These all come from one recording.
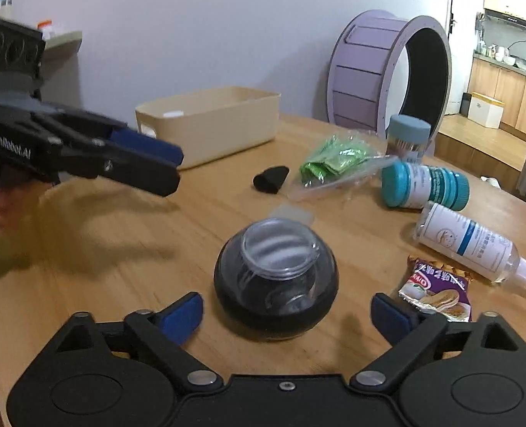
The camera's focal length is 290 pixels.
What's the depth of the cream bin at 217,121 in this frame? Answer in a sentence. I'd say 33.6 cm.
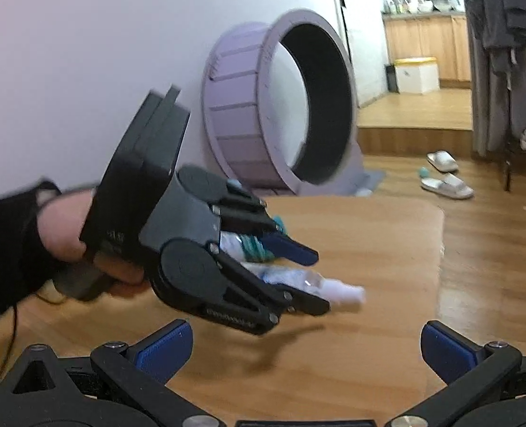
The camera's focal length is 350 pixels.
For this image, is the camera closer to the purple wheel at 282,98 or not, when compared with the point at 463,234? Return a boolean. false
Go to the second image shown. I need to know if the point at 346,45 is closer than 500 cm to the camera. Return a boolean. true
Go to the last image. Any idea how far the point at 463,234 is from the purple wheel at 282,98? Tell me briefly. Best guess: 110.0 cm.
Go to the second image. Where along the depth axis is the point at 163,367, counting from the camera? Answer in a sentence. It's about 10.8 cm away.
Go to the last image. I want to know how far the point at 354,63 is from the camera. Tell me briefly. Roughly 253.3 cm from the viewpoint.
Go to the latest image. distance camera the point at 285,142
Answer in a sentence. The point at 285,142 sits about 180.0 cm away.
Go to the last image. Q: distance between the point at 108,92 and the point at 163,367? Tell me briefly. Around 120.0 cm, point to point.
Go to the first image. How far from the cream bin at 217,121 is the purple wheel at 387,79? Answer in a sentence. It comes to 87.0 cm.
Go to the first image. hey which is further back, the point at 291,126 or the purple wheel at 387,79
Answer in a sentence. The purple wheel at 387,79 is deeper.
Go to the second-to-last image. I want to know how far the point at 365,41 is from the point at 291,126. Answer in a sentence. I'd say 79.9 cm.
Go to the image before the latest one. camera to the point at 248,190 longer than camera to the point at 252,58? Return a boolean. false
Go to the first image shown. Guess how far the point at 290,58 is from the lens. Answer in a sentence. The point at 290,58 sits about 108.8 cm away.
